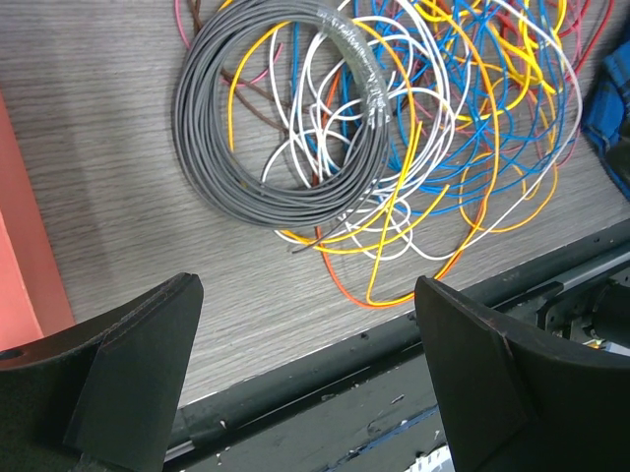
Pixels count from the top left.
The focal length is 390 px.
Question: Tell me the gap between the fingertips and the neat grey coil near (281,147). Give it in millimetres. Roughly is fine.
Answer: 97 mm

